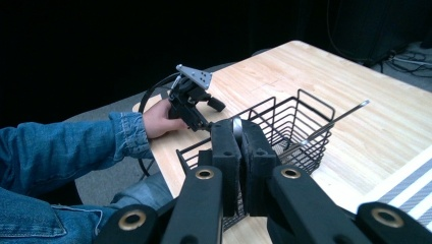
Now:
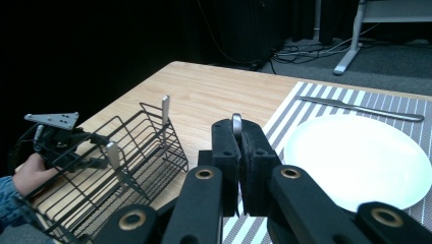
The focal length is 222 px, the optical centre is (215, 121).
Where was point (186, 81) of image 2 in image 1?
[311, 68]
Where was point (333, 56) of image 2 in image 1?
out of view
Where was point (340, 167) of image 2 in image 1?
out of view
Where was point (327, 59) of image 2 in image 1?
out of view
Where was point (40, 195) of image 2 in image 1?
[157, 139]
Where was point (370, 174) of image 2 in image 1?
out of view
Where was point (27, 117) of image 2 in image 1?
[178, 67]
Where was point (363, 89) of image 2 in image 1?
out of view
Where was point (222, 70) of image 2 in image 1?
[357, 68]
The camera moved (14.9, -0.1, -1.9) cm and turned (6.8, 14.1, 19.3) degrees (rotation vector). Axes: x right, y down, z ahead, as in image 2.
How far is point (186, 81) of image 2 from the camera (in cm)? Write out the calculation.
In image 1: (311, 68)
Lens distortion: small
With the camera's turn undone = (311, 68) rotated by (-6.8, -14.1, -19.3) degrees = (234, 80)
Parallax in x = 234 - 186 = 48 px
Pixels from centre = 234 - 215 = 19 px
Depth = (focal length * move right - pixels from centre * move ahead) / parallax = (222 * 14.9 - 19 * (-1.9)) / 48 = (3307.8 - (-36.1)) / 48 = 3343.9 / 48 = 69.7 cm
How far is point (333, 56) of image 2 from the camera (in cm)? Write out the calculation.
In image 1: out of view, so can't triangulate
Depth by eye ≈ 189.1 cm
